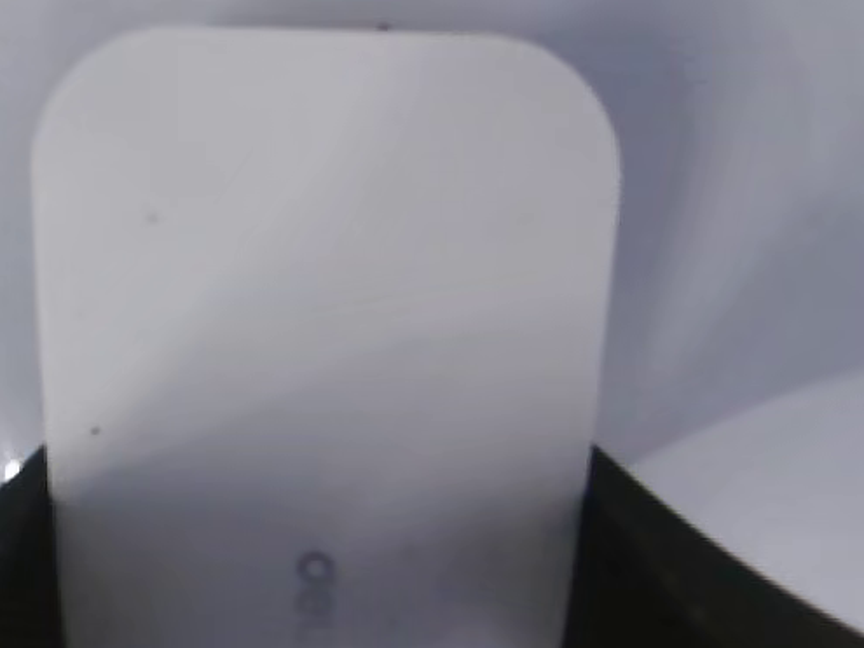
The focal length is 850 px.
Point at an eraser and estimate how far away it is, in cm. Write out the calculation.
Pixel: (318, 304)
Edges: (44, 392), (597, 392)
Apparent size = 597 - 44 = 553 px
Physical size ~ 6.0 cm
Depth = focal length * physical size / apparent size = 850 * 6.0 / 553 = 9.2 cm
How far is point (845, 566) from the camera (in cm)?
12.7
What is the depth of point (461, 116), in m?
0.086
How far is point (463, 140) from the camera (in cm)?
8.7
